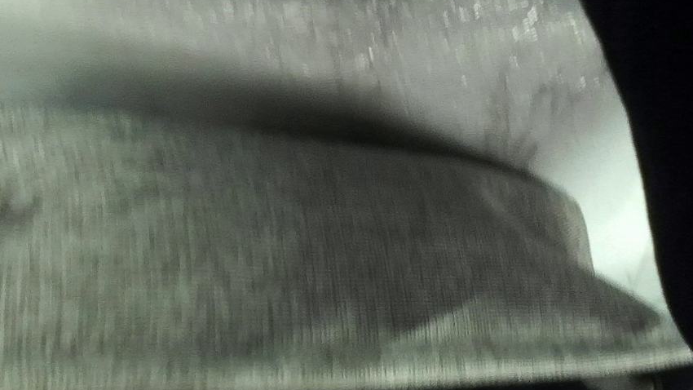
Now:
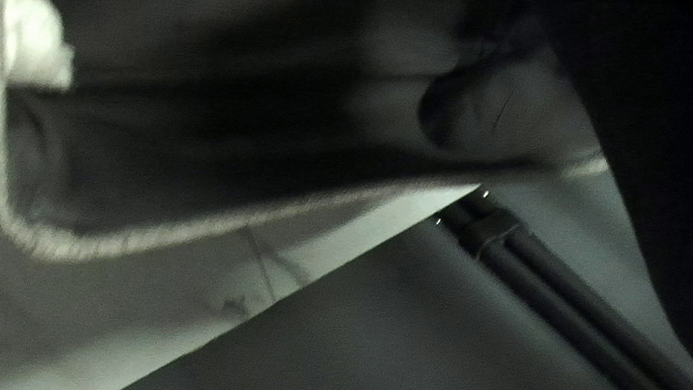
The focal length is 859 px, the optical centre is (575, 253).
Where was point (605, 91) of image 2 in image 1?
moved
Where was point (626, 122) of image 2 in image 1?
moved
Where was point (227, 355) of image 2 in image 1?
out of view
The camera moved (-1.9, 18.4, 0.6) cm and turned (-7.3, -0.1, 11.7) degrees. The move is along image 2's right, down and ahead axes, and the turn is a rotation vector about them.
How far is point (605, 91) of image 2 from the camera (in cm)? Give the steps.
In image 1: it moved, so can't triangulate
Depth by eye: about 14.5 cm
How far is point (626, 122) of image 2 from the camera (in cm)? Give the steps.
In image 1: it moved, so can't triangulate
Depth by eye: about 14.5 cm
